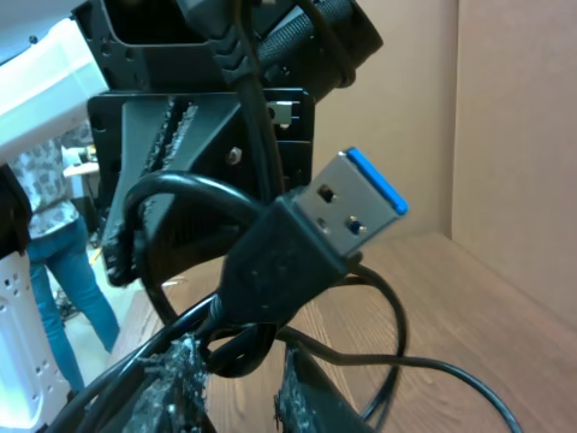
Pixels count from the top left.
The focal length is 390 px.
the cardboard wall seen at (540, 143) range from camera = 66.7 centimetres
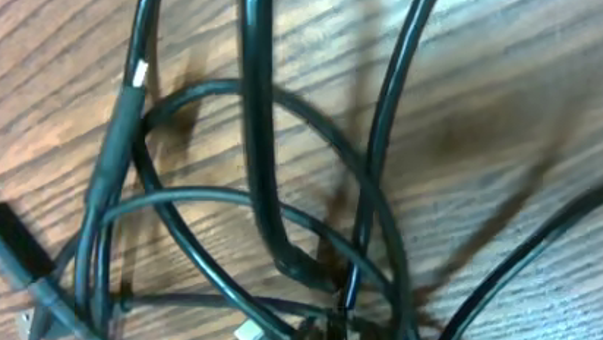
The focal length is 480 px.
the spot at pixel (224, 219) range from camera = 15.7 centimetres
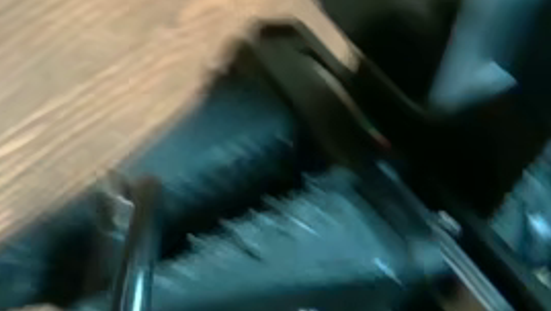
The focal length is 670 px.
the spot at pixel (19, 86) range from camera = 49.9 centimetres
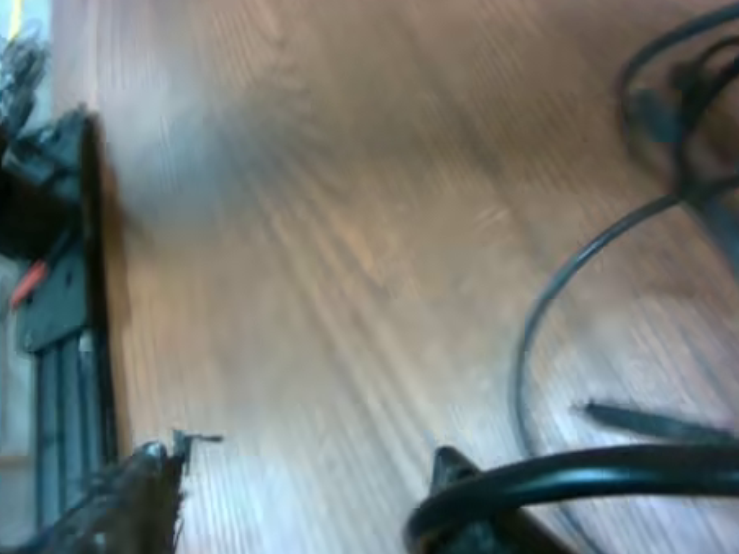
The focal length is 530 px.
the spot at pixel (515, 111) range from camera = 34.2 centimetres
